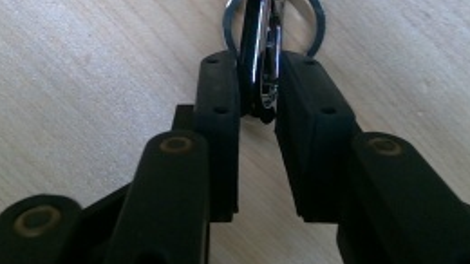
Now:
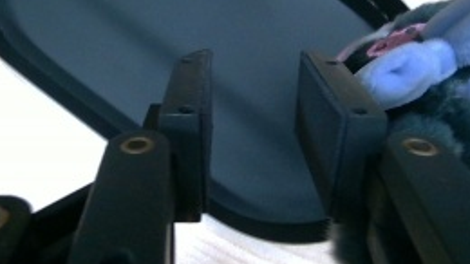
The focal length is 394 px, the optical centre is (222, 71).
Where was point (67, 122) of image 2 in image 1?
out of view
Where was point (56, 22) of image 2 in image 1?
out of view
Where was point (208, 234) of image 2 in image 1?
out of view
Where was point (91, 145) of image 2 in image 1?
out of view
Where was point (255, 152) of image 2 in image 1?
out of view
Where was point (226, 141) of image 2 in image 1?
out of view
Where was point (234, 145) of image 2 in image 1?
out of view
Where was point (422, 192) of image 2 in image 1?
on the gripper
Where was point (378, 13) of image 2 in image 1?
out of view
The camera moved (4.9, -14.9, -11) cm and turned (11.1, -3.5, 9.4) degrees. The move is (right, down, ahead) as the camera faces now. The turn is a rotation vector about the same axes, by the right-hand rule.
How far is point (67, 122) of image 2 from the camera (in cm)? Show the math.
Same point in image 1: out of view, so can't triangulate
Depth by eye ≈ 24.5 cm
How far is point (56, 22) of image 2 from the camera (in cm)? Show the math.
Same point in image 1: out of view, so can't triangulate
Depth by eye ≈ 24.9 cm
